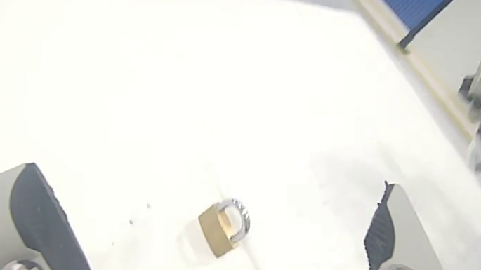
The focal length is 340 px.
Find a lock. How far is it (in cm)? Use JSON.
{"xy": [222, 229], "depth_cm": 30.2}
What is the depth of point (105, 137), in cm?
32.3
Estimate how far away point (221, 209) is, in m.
0.303
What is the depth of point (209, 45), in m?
0.479
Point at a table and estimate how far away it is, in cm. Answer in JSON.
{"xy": [2, 49], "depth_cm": 31.2}
